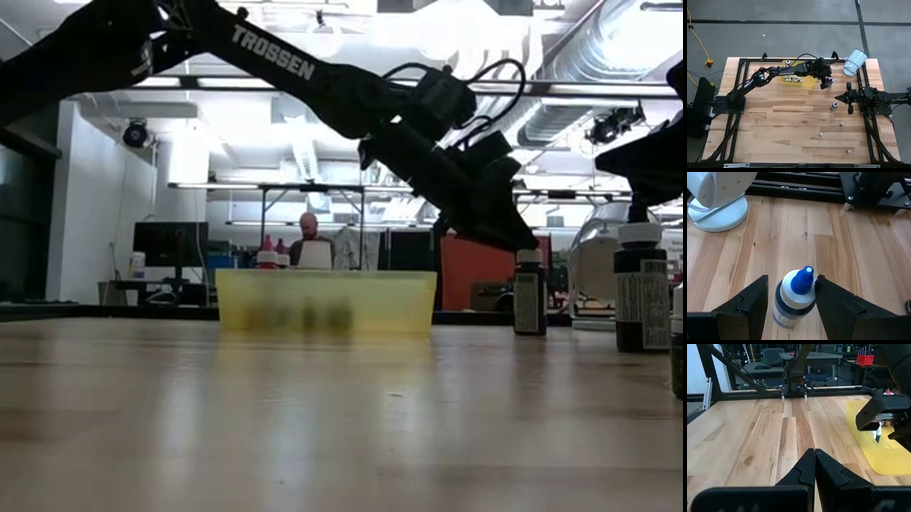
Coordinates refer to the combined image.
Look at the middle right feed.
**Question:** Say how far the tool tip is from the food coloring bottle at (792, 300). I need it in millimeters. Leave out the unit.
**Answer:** 12

